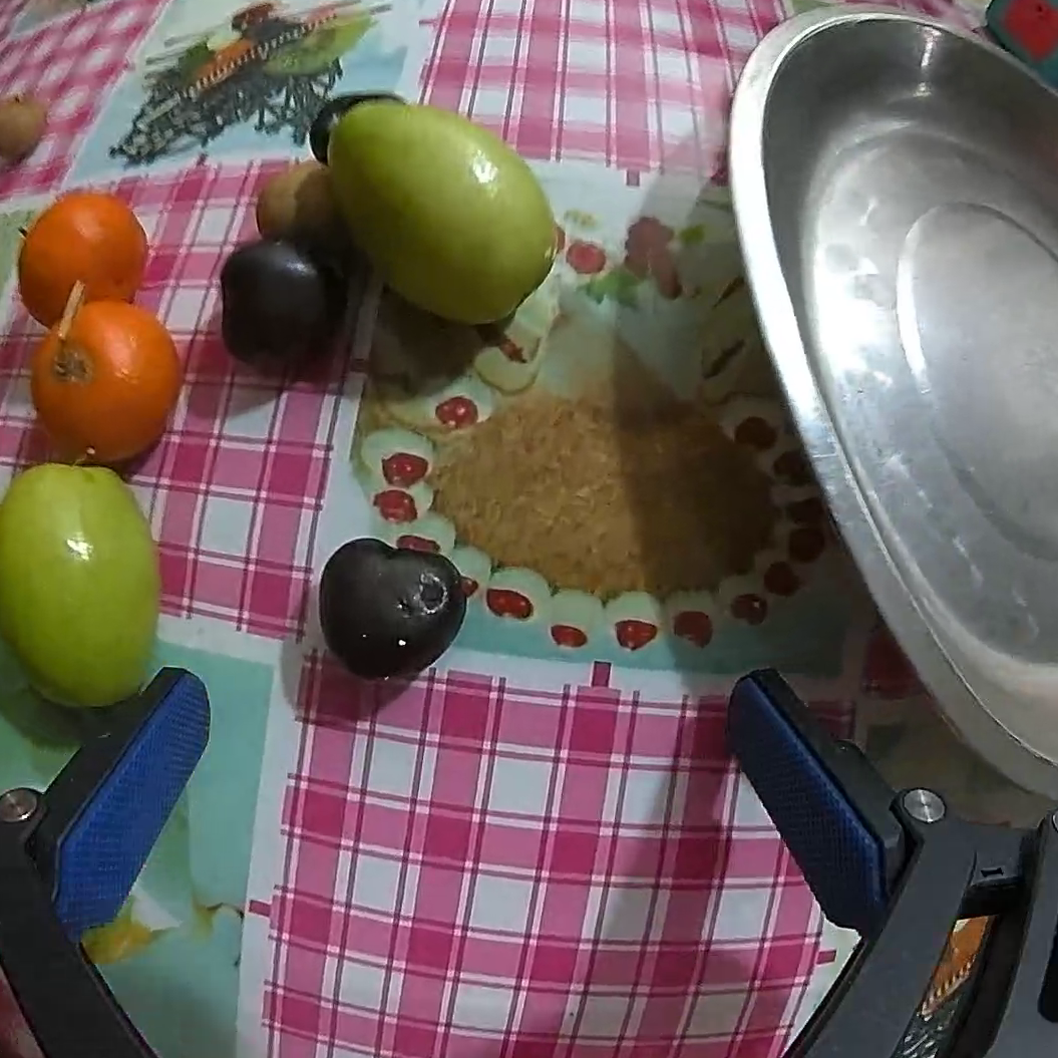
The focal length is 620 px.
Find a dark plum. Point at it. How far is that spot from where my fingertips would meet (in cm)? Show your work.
Where the fingertips would meet: pixel (470, 667), depth ~ 12.9 cm
Dark plum: pixel (391, 605), depth ~ 10.5 cm
Ahead = object depth - fingertip depth = 10.5 - 12.9 = -2.4 cm
Right of the fingertips ~ -1.4 cm
Down from the fingertips ~ -1.8 cm
Total distance = sqrt(ahead**2 + right**2 + down**2) = sqrt((-2.4)**2 + (-1.4)**2 + (-1.8)**2) = 3.3 cm
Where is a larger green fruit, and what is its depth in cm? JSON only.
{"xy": [442, 209], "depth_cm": 10.2}
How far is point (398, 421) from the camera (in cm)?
13.1
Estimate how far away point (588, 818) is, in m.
0.111
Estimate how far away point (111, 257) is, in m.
0.121
